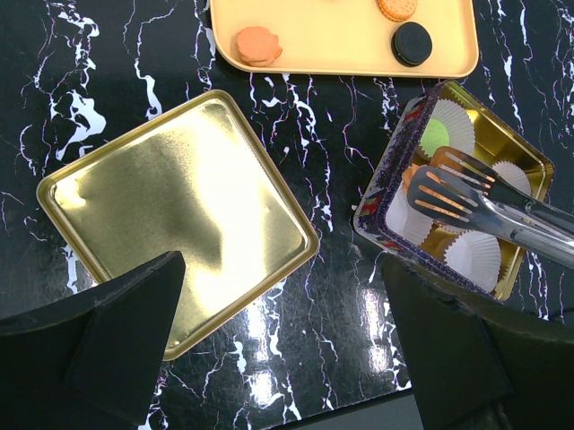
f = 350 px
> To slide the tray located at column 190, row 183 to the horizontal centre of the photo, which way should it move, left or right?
right
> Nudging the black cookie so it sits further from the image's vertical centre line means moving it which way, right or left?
right
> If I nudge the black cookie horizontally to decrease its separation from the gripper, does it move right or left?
left
